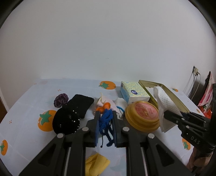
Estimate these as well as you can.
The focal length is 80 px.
Q1. the depth at pixel 105,36? Measure in m. Tell me briefly.
A1. Close to 0.341 meters.

Q2. What's the distance between pixel 162,64 and pixel 105,32? Measure in m. Tell me briefly.
A2. Roughly 0.403 meters.

Q3. For pixel 73,87 and pixel 172,102, whose distance to the camera is larger? Answer in a sentence.
A3. I'd go with pixel 73,87.

Q4. For this image, determine the depth of pixel 105,32. Measure in m. Tell me briefly.
A4. Maybe 0.330 meters.

Q5. Tell me the distance from the camera to pixel 162,64. Measure in m. Answer in a sentence.
A5. That's 0.433 meters.

Q6. What is the depth value of pixel 46,55? Measure in m. Tell me briefly.
A6. 0.346 meters.

Q7. From this vantage point, how far off is pixel 161,85? Measure in m. Answer in a sentence.
A7. Its depth is about 0.445 meters.

